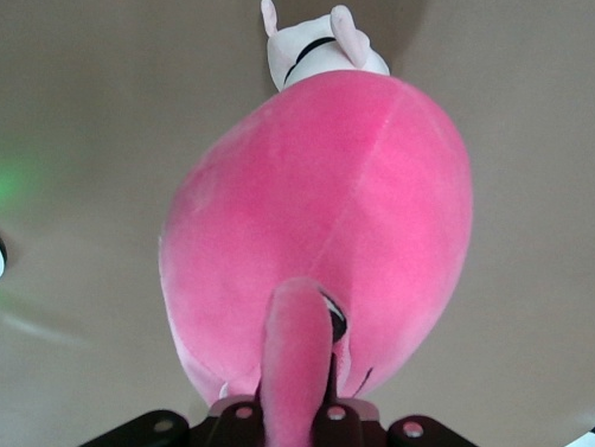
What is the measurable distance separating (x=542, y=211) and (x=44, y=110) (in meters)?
0.59

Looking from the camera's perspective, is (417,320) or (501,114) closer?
(417,320)

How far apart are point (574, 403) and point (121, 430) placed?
2.487ft

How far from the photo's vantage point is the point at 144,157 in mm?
571

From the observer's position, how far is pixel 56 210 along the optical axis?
647 mm

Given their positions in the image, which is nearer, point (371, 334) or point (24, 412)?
point (371, 334)

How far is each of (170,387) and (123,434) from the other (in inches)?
30.72

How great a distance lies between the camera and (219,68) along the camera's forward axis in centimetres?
49.0

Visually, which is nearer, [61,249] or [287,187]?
[287,187]

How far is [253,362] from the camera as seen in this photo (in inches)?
6.73

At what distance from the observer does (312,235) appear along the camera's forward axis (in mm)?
181

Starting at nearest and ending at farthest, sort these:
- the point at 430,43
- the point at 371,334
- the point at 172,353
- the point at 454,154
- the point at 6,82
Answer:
1. the point at 371,334
2. the point at 454,154
3. the point at 430,43
4. the point at 6,82
5. the point at 172,353

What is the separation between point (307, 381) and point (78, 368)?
85.3cm

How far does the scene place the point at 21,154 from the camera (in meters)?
0.61

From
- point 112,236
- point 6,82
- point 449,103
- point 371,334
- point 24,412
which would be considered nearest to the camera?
point 371,334

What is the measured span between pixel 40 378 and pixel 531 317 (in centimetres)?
87.2

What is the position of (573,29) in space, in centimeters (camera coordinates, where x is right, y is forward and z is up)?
(25.0, 39.8, 17.7)

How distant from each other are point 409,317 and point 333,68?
9.11 inches

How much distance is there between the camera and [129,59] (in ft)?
1.66

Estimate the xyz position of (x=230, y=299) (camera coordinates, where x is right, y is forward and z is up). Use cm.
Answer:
(-2.5, 17.6, -2.9)

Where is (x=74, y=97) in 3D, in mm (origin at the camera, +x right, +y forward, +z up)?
(-256, 545, 144)

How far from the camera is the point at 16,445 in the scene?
1.07m

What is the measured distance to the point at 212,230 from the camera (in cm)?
18.6
